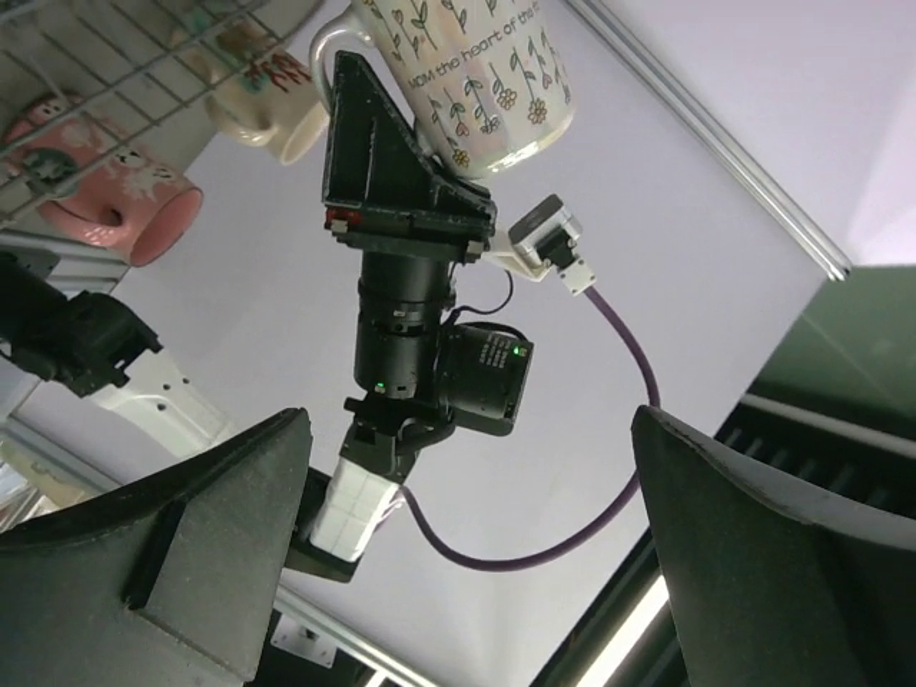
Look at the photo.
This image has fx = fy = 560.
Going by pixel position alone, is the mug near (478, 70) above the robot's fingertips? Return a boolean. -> true
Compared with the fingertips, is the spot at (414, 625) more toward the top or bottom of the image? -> bottom
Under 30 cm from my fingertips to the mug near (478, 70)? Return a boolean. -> true
